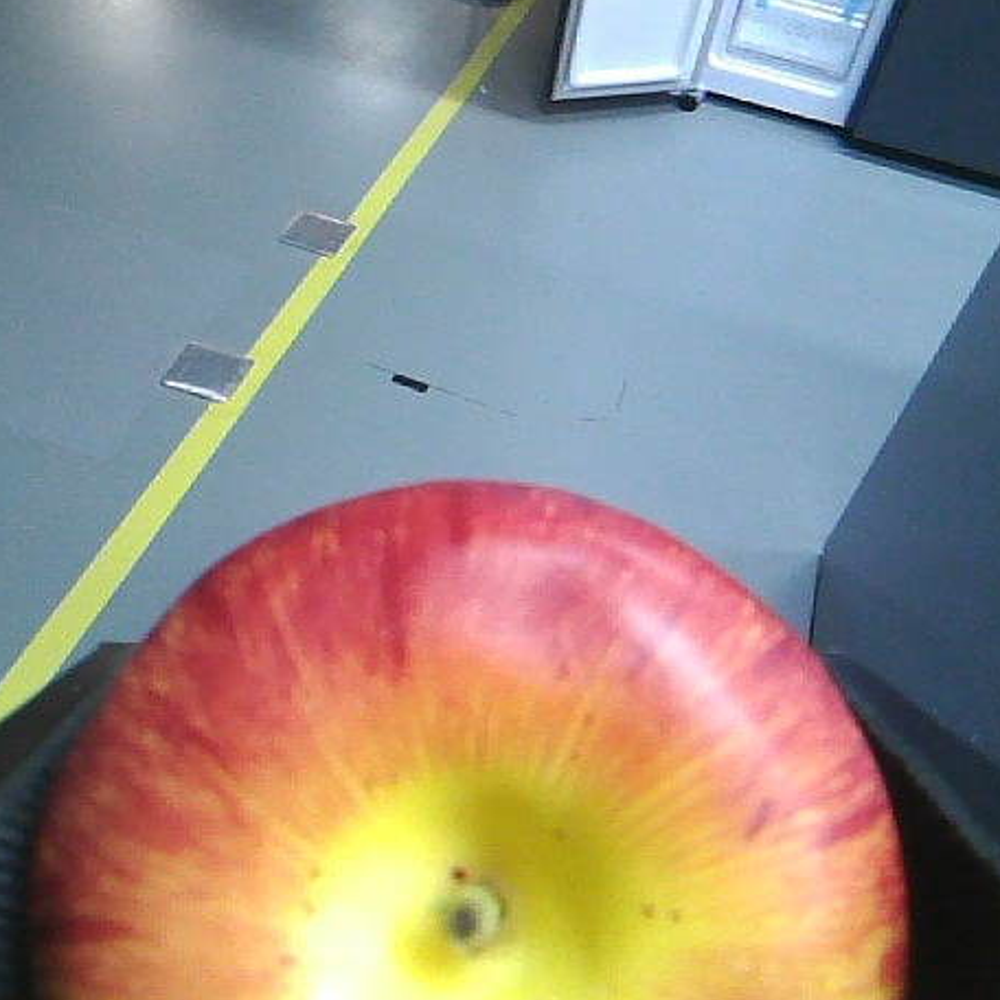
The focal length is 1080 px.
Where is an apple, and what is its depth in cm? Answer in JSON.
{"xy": [472, 733], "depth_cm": 8.7}
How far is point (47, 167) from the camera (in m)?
2.166
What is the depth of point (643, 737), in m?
0.088
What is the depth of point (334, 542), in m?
0.097
